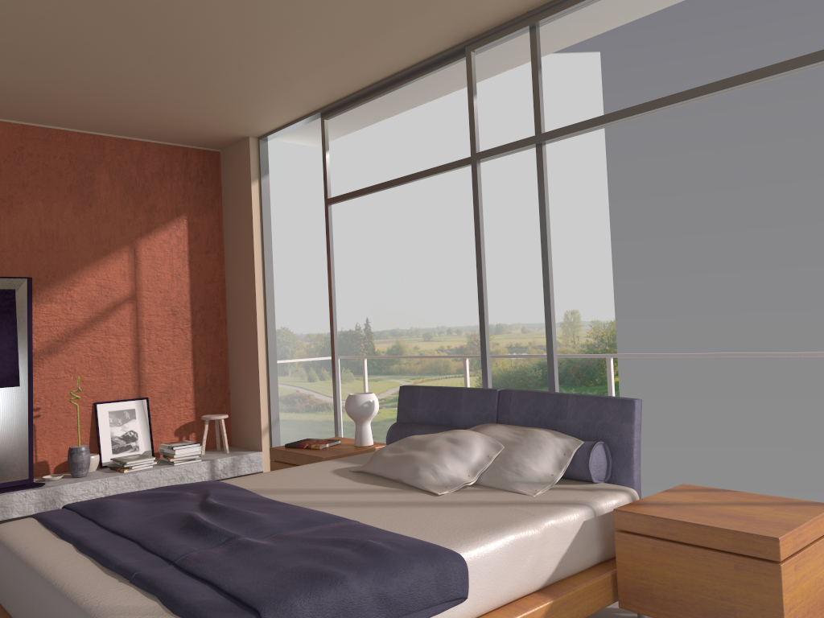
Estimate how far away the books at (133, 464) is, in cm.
592.7
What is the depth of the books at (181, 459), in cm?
615.8
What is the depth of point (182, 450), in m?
6.157
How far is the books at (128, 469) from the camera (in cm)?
592.0
